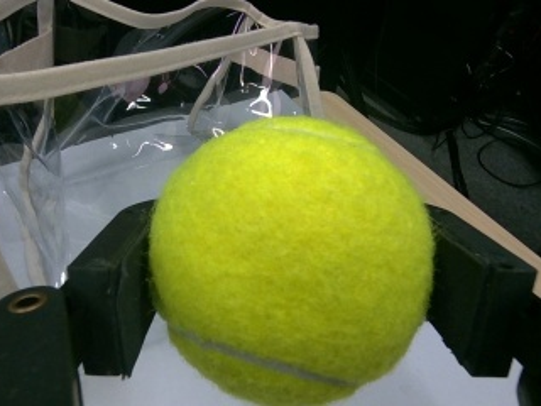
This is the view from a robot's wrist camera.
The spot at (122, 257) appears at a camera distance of 6.8 cm.
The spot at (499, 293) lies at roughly 7.0 cm from the camera.
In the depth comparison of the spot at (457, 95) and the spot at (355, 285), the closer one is the spot at (355, 285).
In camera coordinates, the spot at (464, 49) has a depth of 135.9 cm.
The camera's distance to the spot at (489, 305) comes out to 7.1 cm.
